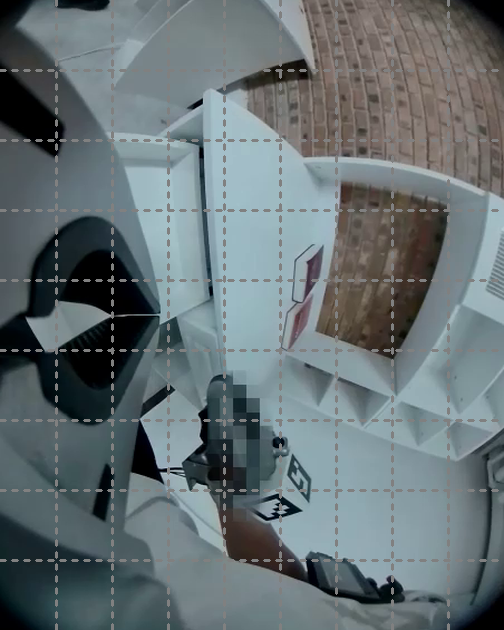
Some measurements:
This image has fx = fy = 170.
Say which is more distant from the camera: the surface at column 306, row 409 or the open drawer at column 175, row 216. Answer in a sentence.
Comparing how far the surface at column 306, row 409 and the open drawer at column 175, row 216 are from the camera, the farther is the surface at column 306, row 409.
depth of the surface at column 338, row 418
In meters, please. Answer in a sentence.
The camera sees the surface at column 338, row 418 at a depth of 0.725 meters.
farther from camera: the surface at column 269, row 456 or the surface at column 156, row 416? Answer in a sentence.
Of the surface at column 269, row 456 and the surface at column 156, row 416, the camera is farther from the surface at column 156, row 416.
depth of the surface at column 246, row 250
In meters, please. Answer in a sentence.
The z-distance from the camera to the surface at column 246, row 250 is 0.292 meters.
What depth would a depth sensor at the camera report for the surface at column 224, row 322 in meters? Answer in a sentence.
The distance between the camera and the surface at column 224, row 322 comes out to 0.304 meters.
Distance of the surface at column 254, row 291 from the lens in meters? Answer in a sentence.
The z-distance from the camera to the surface at column 254, row 291 is 0.362 meters.
